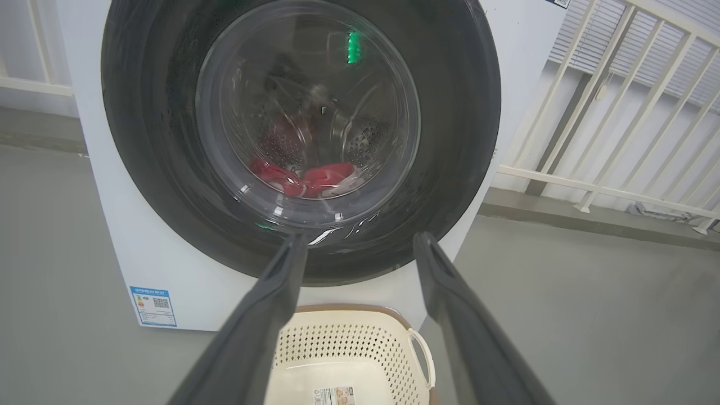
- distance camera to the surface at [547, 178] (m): 1.400
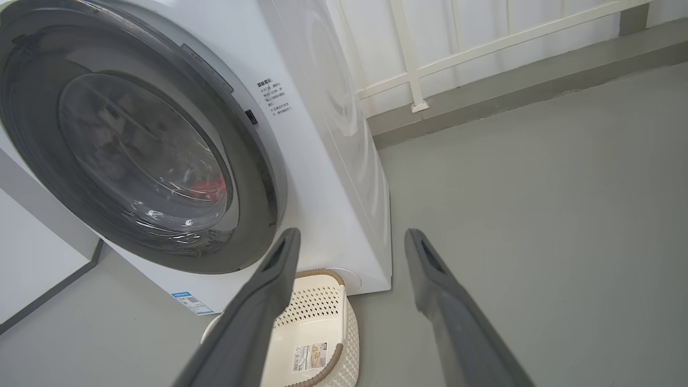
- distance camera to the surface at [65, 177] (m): 0.465
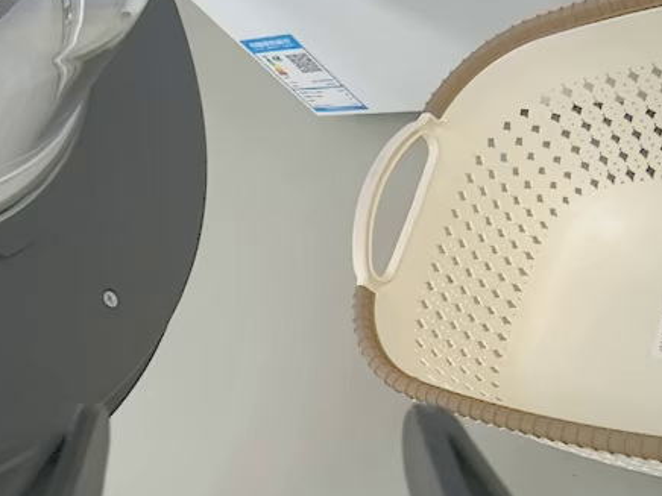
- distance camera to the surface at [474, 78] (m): 0.461
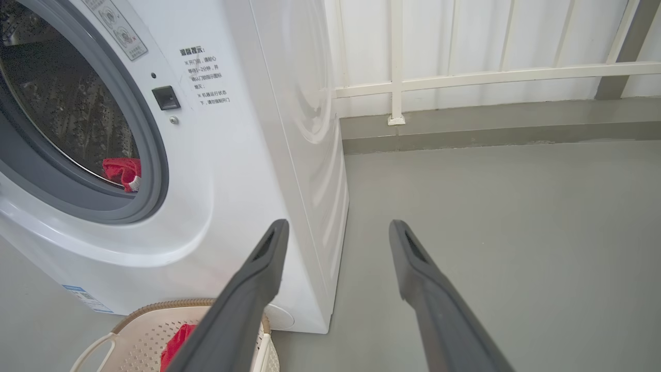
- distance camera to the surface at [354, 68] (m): 0.987
